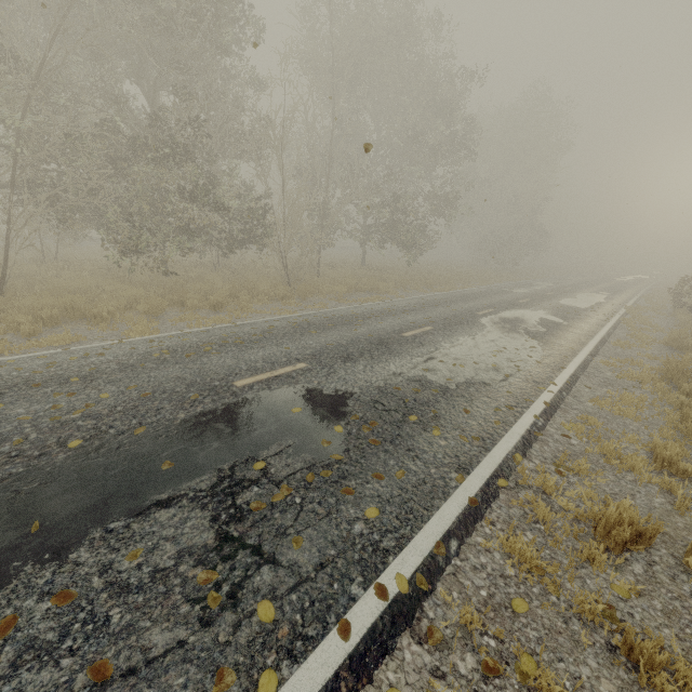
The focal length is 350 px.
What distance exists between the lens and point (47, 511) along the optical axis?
296cm

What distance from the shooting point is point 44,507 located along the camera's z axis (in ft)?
9.84

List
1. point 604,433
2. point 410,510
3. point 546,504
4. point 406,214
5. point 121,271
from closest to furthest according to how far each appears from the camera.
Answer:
point 410,510, point 546,504, point 604,433, point 121,271, point 406,214

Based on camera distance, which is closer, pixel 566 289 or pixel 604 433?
pixel 604 433

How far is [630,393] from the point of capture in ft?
22.4

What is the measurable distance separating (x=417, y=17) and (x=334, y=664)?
28994 millimetres

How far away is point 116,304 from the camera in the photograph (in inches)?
385

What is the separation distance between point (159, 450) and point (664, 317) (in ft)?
74.0

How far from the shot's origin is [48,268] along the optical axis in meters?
13.4

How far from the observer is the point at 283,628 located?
2.33 meters

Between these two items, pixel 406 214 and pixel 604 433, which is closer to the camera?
pixel 604 433

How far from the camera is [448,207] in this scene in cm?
2372

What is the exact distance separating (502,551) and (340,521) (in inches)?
61.1

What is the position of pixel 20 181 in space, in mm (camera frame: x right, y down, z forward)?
(-11461, -5797, 12164)

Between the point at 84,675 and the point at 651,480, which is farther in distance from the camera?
the point at 651,480

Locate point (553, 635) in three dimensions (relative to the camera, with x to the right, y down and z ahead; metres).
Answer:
(1.56, 2.17, 2.60)

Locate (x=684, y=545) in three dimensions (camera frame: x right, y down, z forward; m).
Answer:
(3.45, 2.03, 3.53)

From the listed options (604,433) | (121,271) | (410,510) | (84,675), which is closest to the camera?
(84,675)

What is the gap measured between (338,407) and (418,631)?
2.97 m

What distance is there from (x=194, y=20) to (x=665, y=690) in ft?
53.7

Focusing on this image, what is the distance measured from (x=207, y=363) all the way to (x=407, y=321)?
20.8 ft

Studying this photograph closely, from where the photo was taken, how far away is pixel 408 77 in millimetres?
20891
